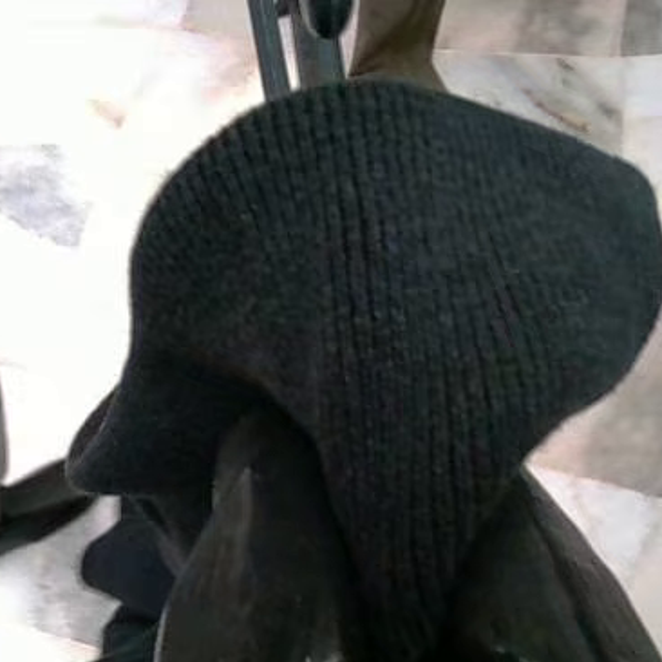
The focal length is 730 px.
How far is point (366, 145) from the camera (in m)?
0.06
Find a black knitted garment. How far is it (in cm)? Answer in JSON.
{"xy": [400, 263], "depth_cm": 6.0}
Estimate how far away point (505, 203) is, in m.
0.06
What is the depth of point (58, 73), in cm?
97.1
